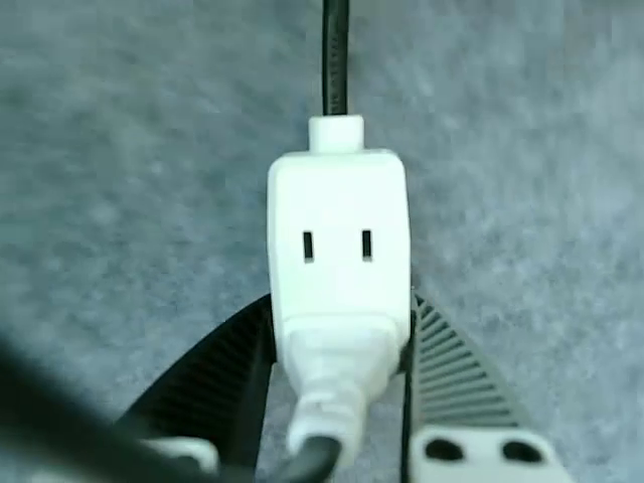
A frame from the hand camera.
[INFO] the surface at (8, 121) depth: 0.12 m
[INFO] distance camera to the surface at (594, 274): 0.13 m
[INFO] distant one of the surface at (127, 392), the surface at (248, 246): The surface at (127, 392)
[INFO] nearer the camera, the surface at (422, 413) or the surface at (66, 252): The surface at (422, 413)
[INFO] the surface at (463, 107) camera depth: 0.11 m
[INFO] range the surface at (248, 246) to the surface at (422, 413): 0.07 m
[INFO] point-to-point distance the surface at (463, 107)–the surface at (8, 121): 0.12 m
